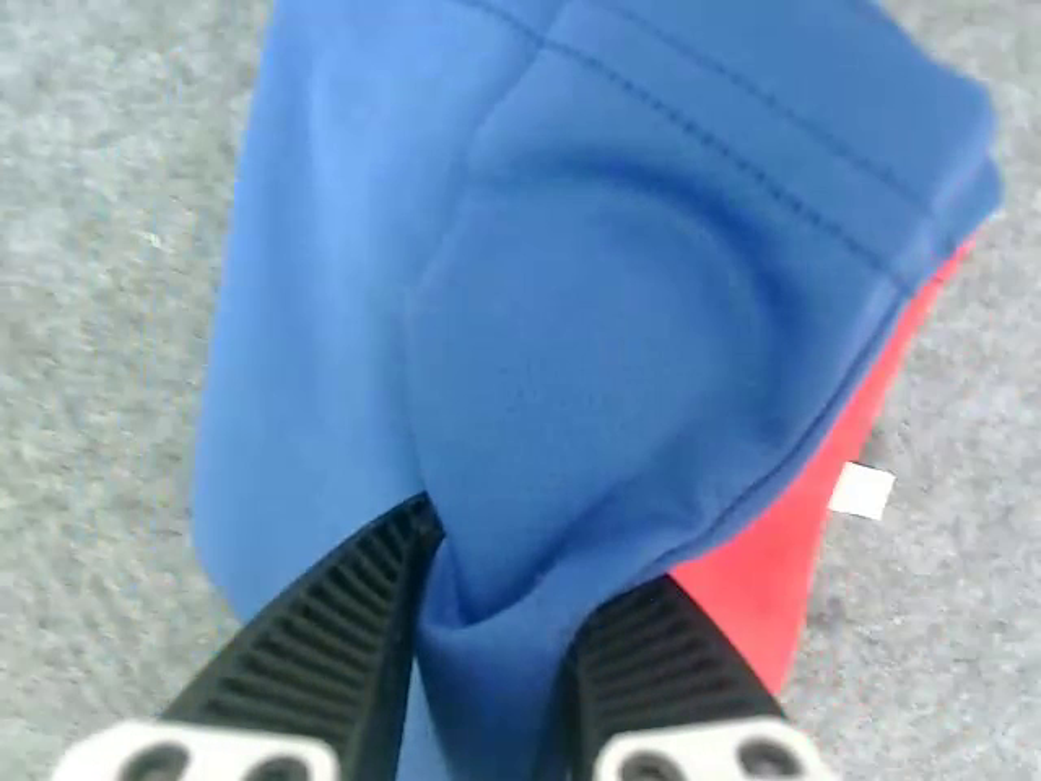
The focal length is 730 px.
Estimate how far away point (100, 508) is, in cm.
20.7
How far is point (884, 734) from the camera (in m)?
0.249
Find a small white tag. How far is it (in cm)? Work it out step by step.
Pixel: (859, 488)
Edges: (856, 514), (868, 467)
Span in the image = sqrt((868 - 856)^2 + (514 - 467)^2) = 49 px
Actual span: about 1.6 cm
Distance = focal length * actual span / span in the image = 730 * 1.6 / 49 = 23.8 cm
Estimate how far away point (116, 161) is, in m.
0.186
